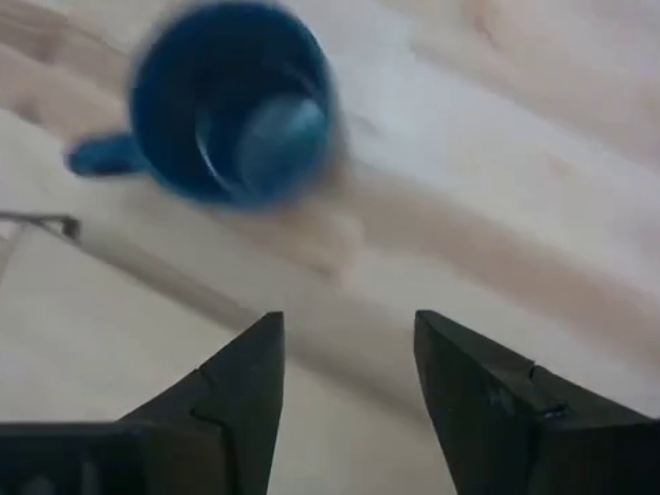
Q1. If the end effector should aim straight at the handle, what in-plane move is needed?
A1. 4.8 inches to the left / 0.7 inches up.

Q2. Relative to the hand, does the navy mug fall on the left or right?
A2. Left.

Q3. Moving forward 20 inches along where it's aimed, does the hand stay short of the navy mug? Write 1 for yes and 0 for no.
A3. 0

